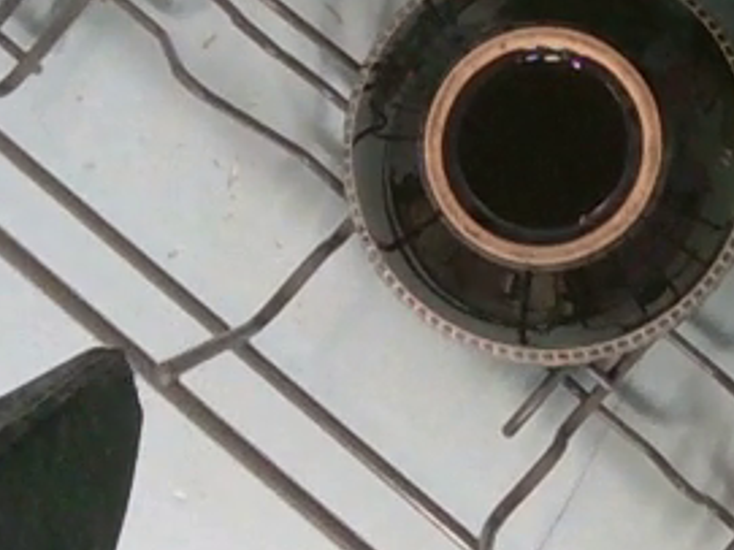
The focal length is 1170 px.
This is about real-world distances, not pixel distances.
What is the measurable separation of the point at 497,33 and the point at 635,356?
0.356 ft

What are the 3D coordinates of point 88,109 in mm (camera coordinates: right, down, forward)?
(-81, -49, 349)

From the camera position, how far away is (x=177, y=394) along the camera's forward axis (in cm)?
25.6

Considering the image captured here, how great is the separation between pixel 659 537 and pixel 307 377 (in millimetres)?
112

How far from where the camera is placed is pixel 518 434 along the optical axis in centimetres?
33.8

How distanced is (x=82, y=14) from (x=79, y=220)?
6.0 centimetres

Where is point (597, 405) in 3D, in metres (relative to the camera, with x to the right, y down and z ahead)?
(0.066, 0.037, 0.329)

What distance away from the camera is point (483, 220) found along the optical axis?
264 millimetres

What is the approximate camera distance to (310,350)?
1.137 ft

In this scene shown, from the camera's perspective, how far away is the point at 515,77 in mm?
261

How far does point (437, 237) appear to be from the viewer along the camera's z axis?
282 millimetres

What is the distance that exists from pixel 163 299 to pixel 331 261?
0.052 m

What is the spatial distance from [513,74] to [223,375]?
0.140 metres

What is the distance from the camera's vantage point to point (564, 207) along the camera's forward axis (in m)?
0.262

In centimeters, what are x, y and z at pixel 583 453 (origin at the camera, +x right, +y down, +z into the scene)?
(6.3, 5.1, 33.5)

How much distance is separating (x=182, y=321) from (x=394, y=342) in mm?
63

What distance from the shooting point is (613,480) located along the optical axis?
1.097 feet

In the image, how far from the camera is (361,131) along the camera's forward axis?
29.6 centimetres
